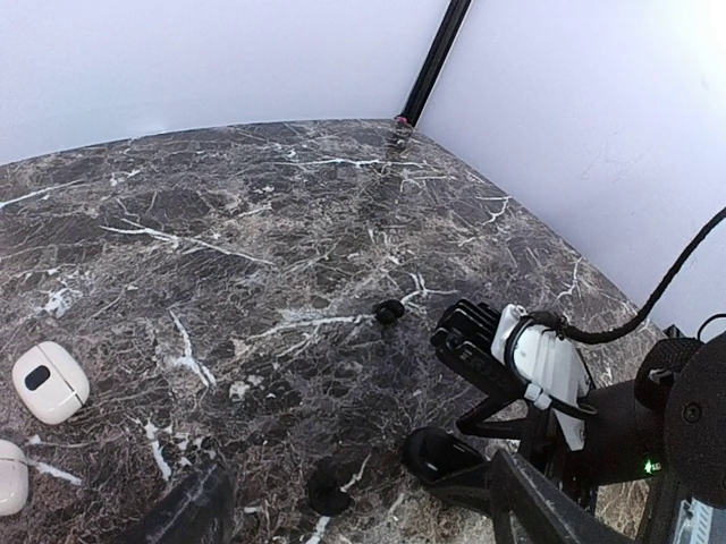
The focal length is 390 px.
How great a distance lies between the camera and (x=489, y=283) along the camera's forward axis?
440 millimetres

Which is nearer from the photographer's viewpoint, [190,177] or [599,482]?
[599,482]

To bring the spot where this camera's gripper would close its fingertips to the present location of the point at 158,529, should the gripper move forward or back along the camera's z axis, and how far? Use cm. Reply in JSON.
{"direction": "back", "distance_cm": 3.6}

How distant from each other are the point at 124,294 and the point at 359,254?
0.752 ft

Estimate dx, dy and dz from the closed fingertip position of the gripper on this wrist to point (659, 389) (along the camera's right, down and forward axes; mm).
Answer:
(143, 1, 47)

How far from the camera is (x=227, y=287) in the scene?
0.311m

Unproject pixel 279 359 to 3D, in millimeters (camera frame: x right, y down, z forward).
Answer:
(-54, 63, 278)

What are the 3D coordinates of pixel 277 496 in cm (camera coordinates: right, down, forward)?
(-4.6, 13.4, 20.4)

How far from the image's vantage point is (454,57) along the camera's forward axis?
74.7 cm

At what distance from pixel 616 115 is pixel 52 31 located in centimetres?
85.5

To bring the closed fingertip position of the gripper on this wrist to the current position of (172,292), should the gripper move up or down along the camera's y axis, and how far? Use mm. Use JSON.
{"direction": "up", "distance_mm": 39}

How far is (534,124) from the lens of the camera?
675 mm

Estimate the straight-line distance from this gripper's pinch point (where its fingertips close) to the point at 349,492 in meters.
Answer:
0.153

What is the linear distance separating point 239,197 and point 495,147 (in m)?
0.576

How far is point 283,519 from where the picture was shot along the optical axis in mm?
194

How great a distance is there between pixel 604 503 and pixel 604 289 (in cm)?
39.0

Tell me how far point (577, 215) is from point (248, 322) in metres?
0.656

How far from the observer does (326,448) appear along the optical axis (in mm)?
238

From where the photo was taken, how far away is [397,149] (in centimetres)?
65.7

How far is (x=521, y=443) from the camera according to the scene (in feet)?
0.582

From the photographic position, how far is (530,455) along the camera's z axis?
0.547 ft

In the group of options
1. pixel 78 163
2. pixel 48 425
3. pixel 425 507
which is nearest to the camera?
pixel 48 425

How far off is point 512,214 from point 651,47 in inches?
16.52

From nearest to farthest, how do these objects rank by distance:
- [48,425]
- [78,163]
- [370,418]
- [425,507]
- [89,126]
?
[48,425] < [425,507] < [370,418] < [78,163] < [89,126]

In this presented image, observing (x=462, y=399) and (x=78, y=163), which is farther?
(x=78, y=163)

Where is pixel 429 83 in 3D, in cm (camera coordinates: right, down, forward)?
(16.9, -42.5, 78.9)

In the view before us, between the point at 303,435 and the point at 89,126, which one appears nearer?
the point at 303,435
